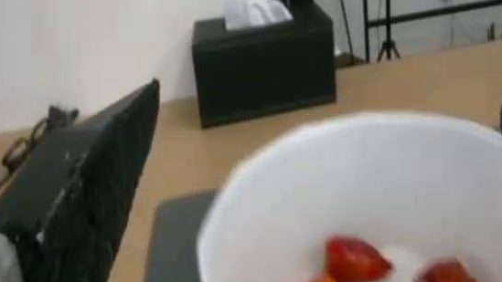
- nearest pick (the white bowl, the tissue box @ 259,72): the white bowl
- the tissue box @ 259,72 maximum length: 19.5 cm
